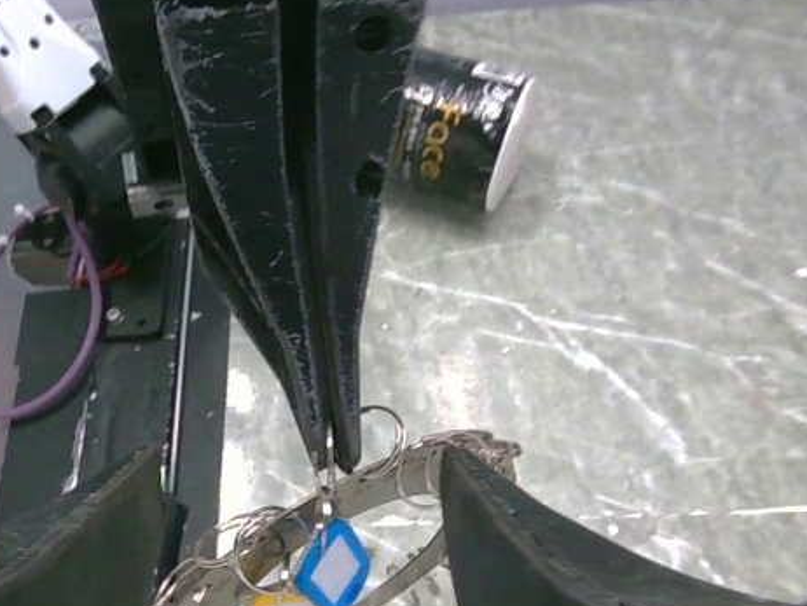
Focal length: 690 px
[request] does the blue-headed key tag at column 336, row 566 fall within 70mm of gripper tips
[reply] yes
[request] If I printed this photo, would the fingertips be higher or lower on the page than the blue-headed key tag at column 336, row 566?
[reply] higher
